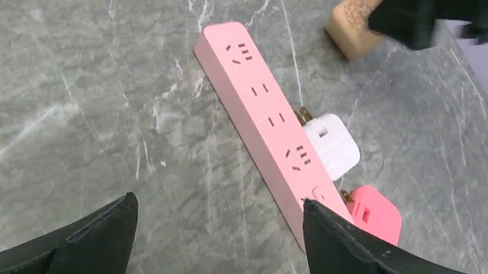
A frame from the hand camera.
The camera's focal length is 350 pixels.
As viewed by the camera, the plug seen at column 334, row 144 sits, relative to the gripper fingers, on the right.
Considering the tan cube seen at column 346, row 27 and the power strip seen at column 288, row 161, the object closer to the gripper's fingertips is the power strip.
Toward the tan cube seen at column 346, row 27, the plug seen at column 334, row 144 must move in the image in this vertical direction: up.
